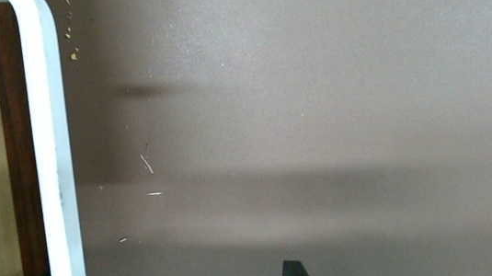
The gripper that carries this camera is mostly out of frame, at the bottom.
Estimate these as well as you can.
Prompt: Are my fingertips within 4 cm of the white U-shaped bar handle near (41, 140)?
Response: no

